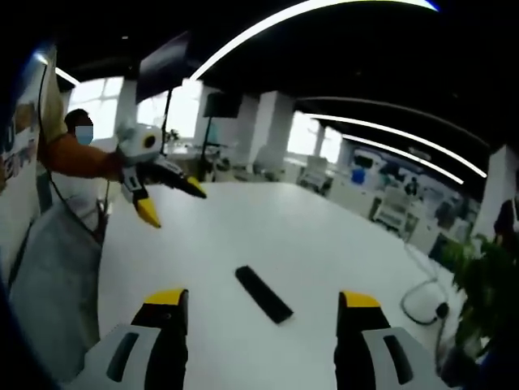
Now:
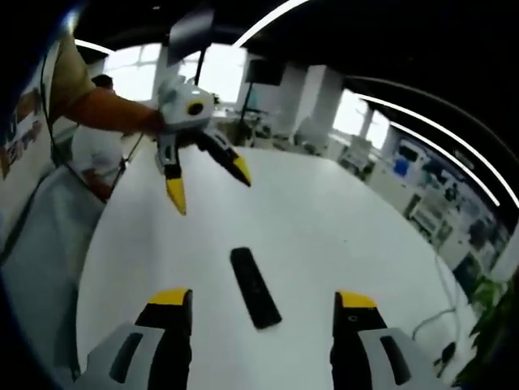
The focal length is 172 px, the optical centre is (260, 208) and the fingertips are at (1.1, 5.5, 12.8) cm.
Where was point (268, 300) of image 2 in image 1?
[277, 300]
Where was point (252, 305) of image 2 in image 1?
[264, 305]
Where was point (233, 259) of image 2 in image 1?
[238, 275]
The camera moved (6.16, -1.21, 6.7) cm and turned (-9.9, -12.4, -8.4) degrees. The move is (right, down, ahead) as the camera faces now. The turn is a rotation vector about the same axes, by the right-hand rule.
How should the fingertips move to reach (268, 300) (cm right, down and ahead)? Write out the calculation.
Match in image 1: (277, 300)
Lens distortion: noticeable, but triangulation still works here
Without the rotation = (277, 300) rotated by (9.9, 12.4, 8.4) degrees = (302, 271)
Shift in x = 302 - 268 = 34 px
Pixels from centre = 302 - 260 = 42 px
Depth = (focal length × move right - pixels from centre × move ahead) / shift = (172 × 6.16 - 42 × 6.7) / 34 = (1059.52 - 281.4) / 34 = 778.12 / 34 = 22.9 cm
Right of the camera ≈ 1.1 cm
Down from the camera ≈ 13.6 cm
Offset = (right, down, depth) - fingertips = (1.1, 13.6, 22.9) - (1.1, 5.5, 12.8) = (0.0, 8.1, 10.1) cm
Between the fingers? no
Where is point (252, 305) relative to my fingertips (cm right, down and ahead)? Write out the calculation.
Match in image 1: (264, 305)
Lens distortion: noticeable, but triangulation still works here
Without the rotation = (264, 305) rotated by (9.9, 12.4, 8.4) degrees = (289, 273)
Shift in x = 289 - 252 = 37 px
Pixels from centre = 289 - 260 = 29 px
Depth = (focal length × move right - pixels from centre × move ahead) / shift = (172 × 6.16 - 29 × 6.7) / 37 = (1059.52 - 194.3) / 37 = 865.22 / 37 = 23.4 cm
Right of the camera ≈ -1.3 cm
Down from the camera ≈ 14.9 cm
Offset = (right, down, depth) - fingertips = (-1.3, 14.9, 23.4) - (1.1, 5.5, 12.8) = (-2.4, 9.4, 10.6) cm
Between the fingers? no
